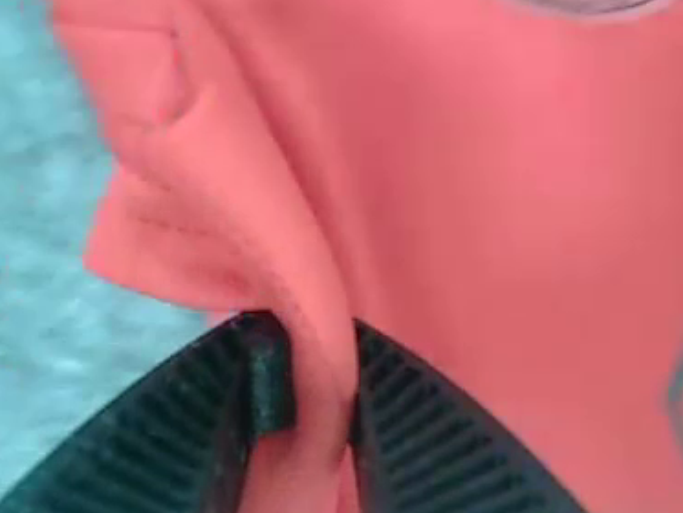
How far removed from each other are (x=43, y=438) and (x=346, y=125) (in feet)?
0.302

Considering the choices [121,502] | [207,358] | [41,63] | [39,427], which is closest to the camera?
[121,502]

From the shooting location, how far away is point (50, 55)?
147 mm

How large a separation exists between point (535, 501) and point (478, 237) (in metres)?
0.066

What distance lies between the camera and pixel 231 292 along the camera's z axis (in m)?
0.145

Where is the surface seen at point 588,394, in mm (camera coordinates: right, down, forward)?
(48, 27, 162)

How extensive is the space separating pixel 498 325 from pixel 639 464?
0.142 feet

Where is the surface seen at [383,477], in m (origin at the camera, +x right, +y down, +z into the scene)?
(0.005, 0.026, 0.098)

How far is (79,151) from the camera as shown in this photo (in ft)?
0.502

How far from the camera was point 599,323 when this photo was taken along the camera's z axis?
0.157 meters

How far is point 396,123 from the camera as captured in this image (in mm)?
143

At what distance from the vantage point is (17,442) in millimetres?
174

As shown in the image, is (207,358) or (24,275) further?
(24,275)

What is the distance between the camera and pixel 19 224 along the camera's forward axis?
0.516 ft

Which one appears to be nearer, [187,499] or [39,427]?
[187,499]

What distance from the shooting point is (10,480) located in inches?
6.97

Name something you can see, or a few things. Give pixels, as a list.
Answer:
- red shirt (528, 178)
